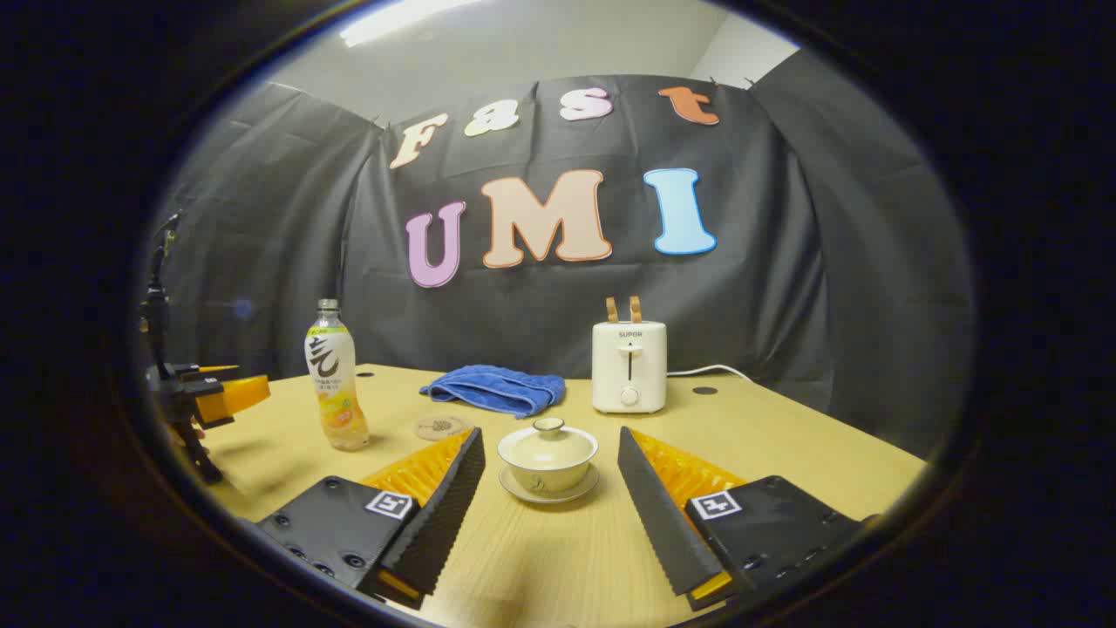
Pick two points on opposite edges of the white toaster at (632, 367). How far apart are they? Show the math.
Actual size ~ 12.9 cm
Edge pixels: (592, 367), (666, 367)
Apparent size = 666 - 592 = 74 px
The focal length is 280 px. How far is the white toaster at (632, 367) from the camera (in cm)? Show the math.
Depth = focal length * actual size / apparent size = 280 * 12.9 / 74 = 48.8 cm
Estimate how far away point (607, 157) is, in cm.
78.3
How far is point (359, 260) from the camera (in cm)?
90.7
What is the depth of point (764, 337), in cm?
62.0
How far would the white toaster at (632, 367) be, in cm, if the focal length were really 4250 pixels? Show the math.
Depth = focal length * actual size / apparent size = 4250 * 12.9 / 74 = 740.9 cm
